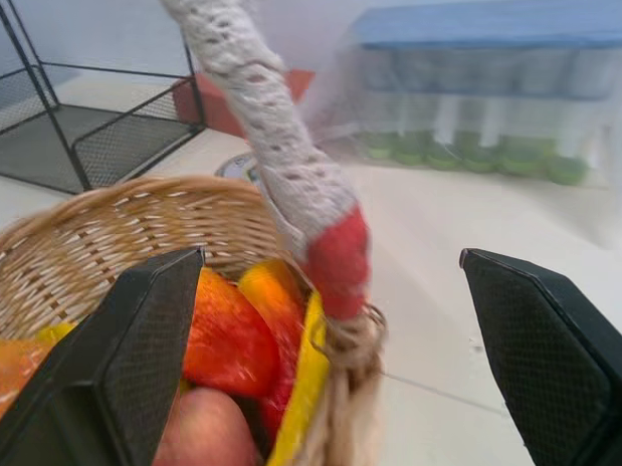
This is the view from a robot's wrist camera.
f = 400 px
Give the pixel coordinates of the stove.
not in this picture
Between the spot at pixel [152, 213] and the spot at pixel [150, 313], which is further from where the shot was taken?
spot at pixel [152, 213]
Which one is farther, camera-wise: the spot at pixel [600, 174] or the pink peach?
spot at pixel [600, 174]
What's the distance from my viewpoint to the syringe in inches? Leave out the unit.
not visible
